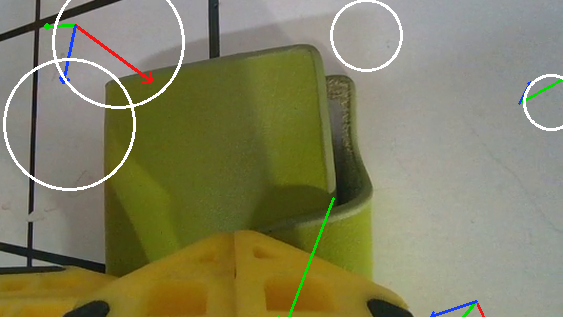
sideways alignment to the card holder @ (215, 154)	left by 0.005 m
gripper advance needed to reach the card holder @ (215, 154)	0.019 m
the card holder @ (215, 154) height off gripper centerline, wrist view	up by 0.015 m
